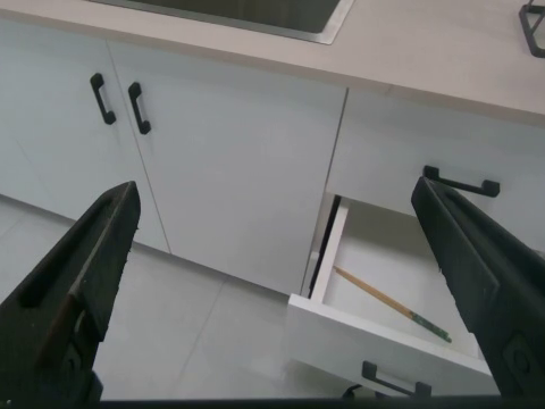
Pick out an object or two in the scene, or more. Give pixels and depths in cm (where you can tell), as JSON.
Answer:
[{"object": "chopstick", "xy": [390, 302], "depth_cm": 71.6}, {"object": "drawer", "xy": [317, 267]}]

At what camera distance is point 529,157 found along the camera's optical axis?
18.70 inches

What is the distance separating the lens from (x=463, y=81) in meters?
0.481

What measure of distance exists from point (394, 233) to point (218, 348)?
1.752ft

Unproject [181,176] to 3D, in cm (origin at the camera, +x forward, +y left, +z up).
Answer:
(74.1, 18.7, 5.6)

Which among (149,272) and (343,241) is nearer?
(343,241)

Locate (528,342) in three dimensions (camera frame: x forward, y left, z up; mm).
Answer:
(80, -53, -29)

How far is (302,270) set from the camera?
2.770ft

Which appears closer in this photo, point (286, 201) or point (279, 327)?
point (286, 201)

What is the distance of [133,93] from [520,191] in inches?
23.28

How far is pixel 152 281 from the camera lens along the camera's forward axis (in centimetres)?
106.0

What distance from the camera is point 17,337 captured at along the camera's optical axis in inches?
2.69

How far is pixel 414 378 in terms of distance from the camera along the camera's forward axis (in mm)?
567

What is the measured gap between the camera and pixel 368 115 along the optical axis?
0.503 m

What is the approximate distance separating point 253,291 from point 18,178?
74.1cm

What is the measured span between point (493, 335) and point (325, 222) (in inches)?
23.91

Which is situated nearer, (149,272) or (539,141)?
(539,141)

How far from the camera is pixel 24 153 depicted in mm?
893
